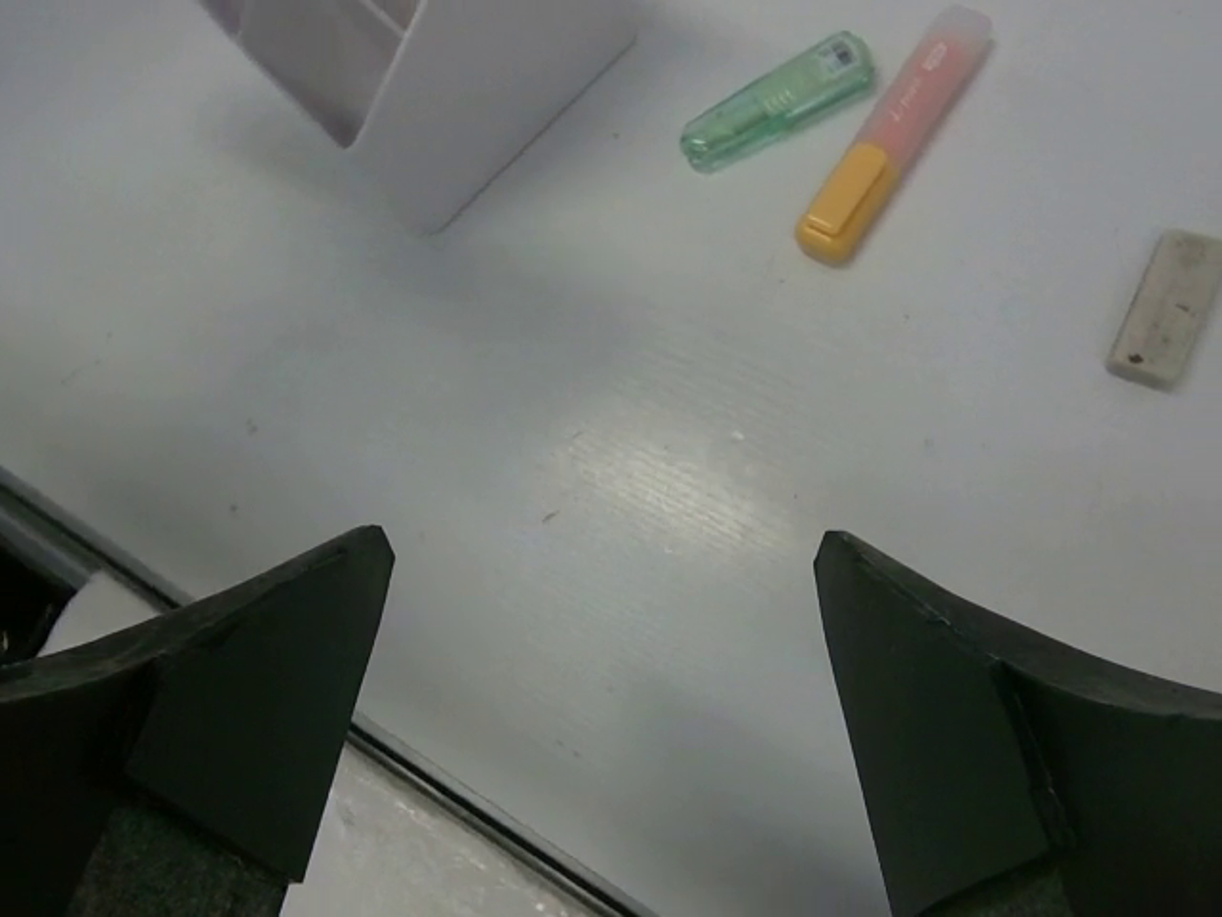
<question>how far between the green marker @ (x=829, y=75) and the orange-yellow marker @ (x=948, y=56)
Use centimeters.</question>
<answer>4.8 centimetres</answer>
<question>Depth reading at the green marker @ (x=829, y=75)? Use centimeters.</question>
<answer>31.3 centimetres</answer>
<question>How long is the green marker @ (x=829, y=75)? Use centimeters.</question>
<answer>8.6 centimetres</answer>
